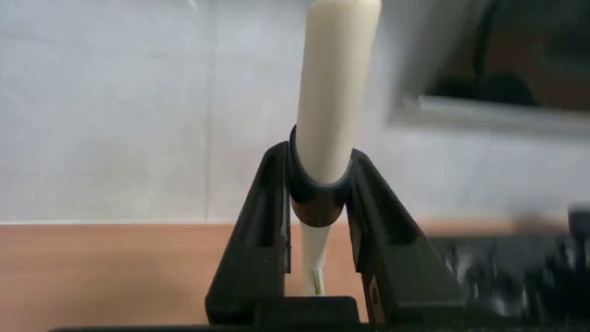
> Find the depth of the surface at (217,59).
612 mm
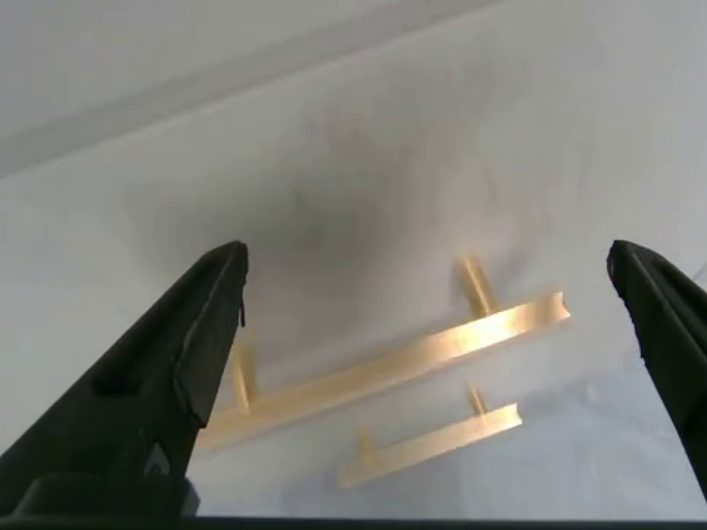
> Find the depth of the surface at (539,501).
527 mm
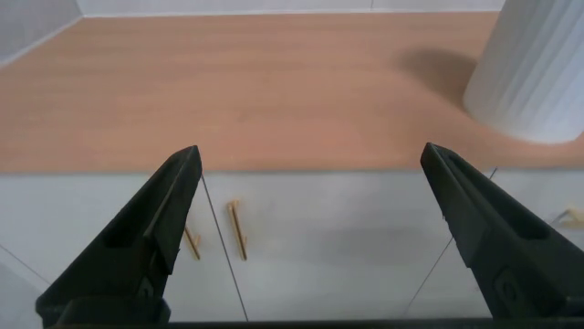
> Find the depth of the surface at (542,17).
321 mm
